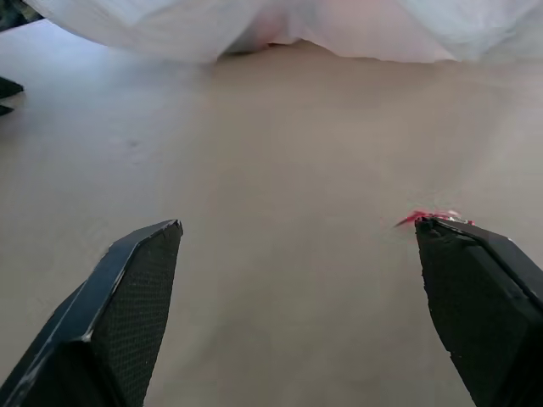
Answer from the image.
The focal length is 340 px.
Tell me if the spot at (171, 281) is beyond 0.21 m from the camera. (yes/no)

no

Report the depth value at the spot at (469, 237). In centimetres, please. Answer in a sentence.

Looking through the camera, the spot at (469, 237) is about 7.5 cm away.

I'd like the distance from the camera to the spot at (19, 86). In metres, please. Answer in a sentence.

Along the camera's viewing axis, the spot at (19, 86) is 0.335 m out.

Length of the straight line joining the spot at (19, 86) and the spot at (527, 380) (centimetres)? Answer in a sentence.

The spot at (19, 86) and the spot at (527, 380) sit about 43.2 cm from each other.

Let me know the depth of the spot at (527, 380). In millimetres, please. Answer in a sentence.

The spot at (527, 380) sits 59 mm from the camera.

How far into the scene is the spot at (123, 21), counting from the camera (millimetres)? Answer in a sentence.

Along the camera's viewing axis, the spot at (123, 21) is 281 mm out.

